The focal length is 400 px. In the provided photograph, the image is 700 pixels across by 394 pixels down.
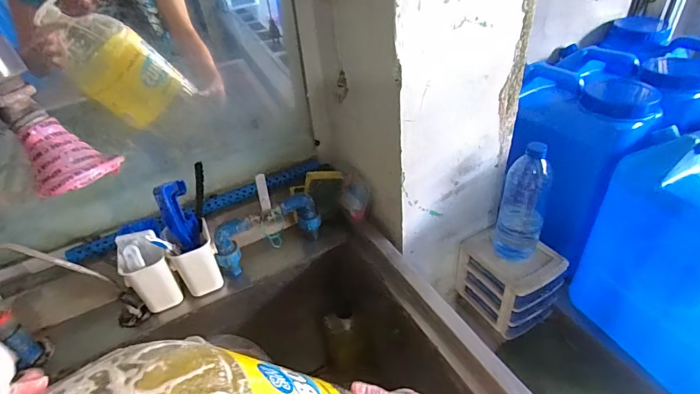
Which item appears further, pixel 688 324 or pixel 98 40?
pixel 98 40

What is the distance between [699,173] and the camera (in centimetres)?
64.1

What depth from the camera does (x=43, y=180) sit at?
1.059 ft

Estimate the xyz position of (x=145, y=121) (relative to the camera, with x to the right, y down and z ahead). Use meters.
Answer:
(-0.564, -0.208, 1.117)

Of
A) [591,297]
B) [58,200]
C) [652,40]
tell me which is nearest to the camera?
[58,200]

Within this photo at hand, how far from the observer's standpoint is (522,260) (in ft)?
2.580

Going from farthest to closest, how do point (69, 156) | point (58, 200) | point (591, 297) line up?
point (591, 297) → point (58, 200) → point (69, 156)

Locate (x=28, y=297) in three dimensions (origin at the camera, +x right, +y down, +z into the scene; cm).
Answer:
(-54.6, 17.0, 68.7)

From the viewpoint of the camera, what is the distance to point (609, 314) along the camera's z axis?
770 mm

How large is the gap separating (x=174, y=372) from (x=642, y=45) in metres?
1.164

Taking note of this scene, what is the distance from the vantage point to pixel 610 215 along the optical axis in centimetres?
71.3

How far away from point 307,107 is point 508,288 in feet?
1.736

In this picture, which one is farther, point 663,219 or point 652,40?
point 652,40

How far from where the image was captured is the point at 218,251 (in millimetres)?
705

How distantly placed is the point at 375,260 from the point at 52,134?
520mm

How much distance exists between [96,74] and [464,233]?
3.212 ft

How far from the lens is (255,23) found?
2.678 m

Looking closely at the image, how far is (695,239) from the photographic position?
0.594 metres

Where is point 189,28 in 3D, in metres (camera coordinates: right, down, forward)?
(-0.548, -0.573, 1.376)

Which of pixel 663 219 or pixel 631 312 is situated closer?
pixel 663 219

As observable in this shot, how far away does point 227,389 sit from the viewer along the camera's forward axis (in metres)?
0.295

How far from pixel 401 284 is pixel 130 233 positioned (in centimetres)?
45.2

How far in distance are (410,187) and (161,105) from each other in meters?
0.801
